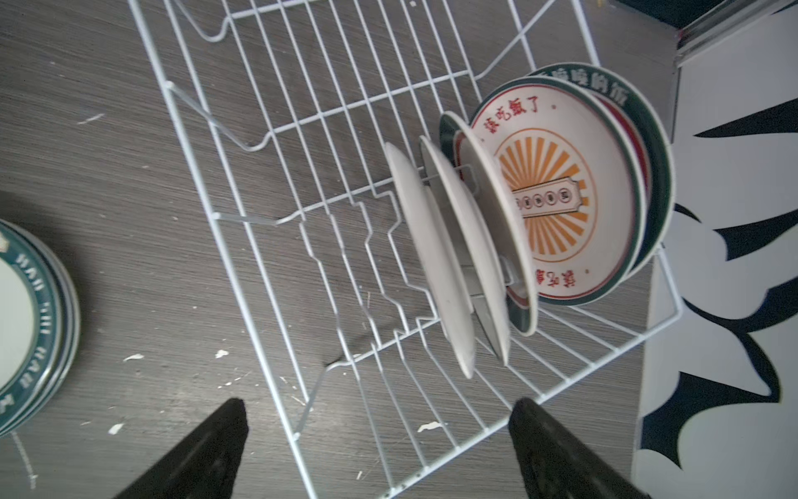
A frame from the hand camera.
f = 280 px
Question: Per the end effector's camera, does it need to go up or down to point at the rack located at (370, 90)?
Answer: up

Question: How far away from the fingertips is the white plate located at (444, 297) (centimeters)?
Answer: 7.1

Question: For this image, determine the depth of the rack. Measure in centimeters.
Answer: 30.9

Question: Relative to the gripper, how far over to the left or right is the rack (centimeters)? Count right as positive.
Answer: -1.8

